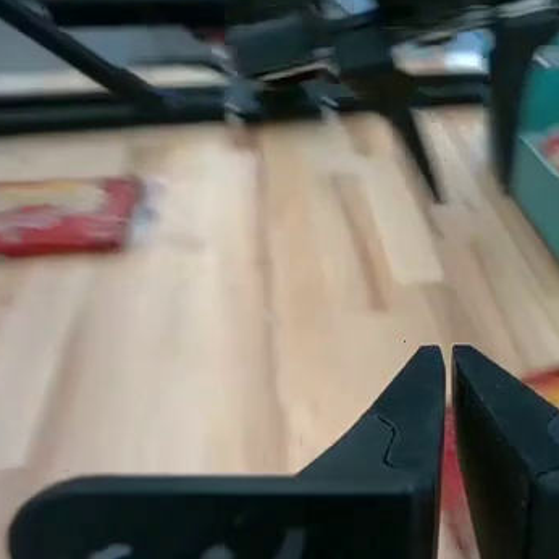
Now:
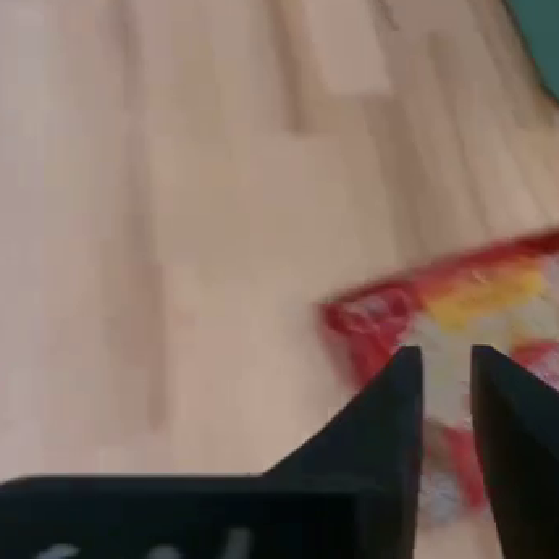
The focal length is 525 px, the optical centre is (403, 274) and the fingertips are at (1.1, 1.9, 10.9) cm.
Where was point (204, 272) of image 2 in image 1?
[312, 407]
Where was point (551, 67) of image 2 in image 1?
out of view
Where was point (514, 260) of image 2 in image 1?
[547, 383]
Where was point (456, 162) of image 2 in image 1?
[497, 320]
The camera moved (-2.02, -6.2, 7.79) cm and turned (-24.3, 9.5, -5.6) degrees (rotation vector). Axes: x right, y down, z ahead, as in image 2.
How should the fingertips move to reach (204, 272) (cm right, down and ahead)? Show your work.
Match in image 1: (312, 407)
Lens distortion: small
Corrected for the turn = (312, 407) rotated by (24.3, -9.5, 5.6) degrees = (217, 167)
Parallax in y = 167 - 272 = -105 px
Pixels from centre = 167 - 274 = -107 px
Depth = (focal length × move down - pixels from centre × move ahead) / parallax = (525 × (-6.2) - (-107) × 7.79) / (-105) = (-3255 - (-833.53)) / (-105) = -2421.47 / (-105) = 23.1 cm
Right of the camera = (x - centre x) × depth / focal length = (204 - 403) × 23.1 / 525 = -8.8 cm
Down from the camera = (y - centre y) × depth / focal length = (272 - 274) × 23.1 / 525 = -0.1 cm
From the fingertips = (right, down, depth) - fingertips = (-8.8, -0.1, 23.1) - (1.1, 1.9, 10.9) = (-9.9, -2.0, 12.2) cm
Between the fingers? no
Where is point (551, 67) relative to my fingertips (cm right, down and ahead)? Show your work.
Match in image 1: out of view, so can't triangulate
Estimated depth ≈ 31.1 cm
Right of the camera ≈ 8.9 cm
Down from the camera ≈ -12.4 cm
From the fingertips = (right, down, depth) - fingertips = (8.9, -12.4, 31.1) - (1.1, 1.9, 10.9) = (7.8, -14.3, 20.2) cm
Between the fingers? no
